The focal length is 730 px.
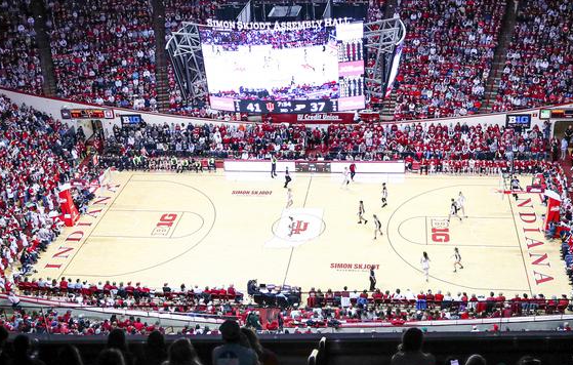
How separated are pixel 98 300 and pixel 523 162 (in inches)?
749

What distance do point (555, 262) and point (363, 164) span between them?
1026 centimetres

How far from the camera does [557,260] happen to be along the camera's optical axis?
2491cm

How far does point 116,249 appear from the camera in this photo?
90.8 feet

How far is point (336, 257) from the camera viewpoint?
2612cm

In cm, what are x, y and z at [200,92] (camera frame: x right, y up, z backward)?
(-411, 426, -3494)

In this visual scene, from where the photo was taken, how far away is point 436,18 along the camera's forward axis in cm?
3715

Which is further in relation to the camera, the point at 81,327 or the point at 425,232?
the point at 425,232

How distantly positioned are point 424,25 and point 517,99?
659 centimetres

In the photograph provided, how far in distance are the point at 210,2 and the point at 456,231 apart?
18845mm

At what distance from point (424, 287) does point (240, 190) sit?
10960 millimetres

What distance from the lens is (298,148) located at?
33.9 metres

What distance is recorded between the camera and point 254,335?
24.0 feet

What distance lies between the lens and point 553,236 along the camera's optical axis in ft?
86.0

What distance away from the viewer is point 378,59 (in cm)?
3399

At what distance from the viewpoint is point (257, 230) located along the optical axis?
93.5 feet

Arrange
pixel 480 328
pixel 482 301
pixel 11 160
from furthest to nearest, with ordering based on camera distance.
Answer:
1. pixel 11 160
2. pixel 482 301
3. pixel 480 328

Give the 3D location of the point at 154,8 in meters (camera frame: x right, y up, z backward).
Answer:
(-7.11, 9.32, -39.52)

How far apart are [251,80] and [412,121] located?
765 cm

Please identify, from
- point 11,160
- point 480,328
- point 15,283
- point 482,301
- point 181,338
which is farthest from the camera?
point 11,160

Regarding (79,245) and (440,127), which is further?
(440,127)

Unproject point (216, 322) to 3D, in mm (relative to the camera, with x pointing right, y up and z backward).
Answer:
(-1838, -3695, -19077)

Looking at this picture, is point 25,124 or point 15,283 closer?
point 15,283
